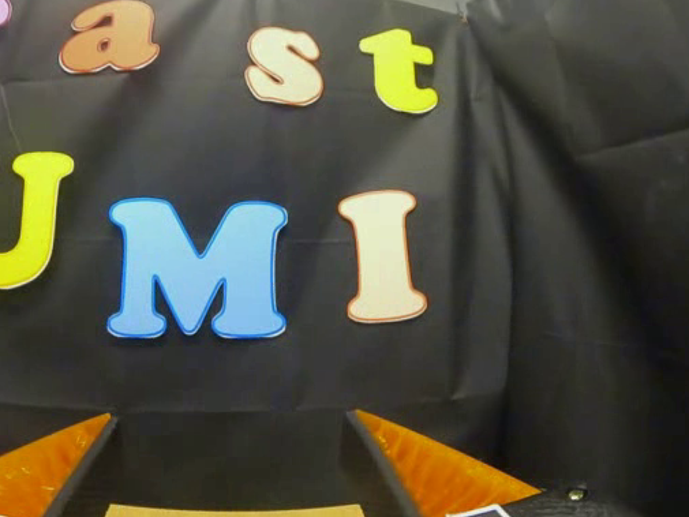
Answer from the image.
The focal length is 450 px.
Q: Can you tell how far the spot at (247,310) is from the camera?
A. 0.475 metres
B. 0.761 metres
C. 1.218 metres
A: B.
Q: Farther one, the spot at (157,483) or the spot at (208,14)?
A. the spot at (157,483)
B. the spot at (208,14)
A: B.
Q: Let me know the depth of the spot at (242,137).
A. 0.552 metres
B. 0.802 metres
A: B.
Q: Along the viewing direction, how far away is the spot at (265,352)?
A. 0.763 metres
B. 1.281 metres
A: A.
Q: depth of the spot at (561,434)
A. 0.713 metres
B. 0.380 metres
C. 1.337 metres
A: A.
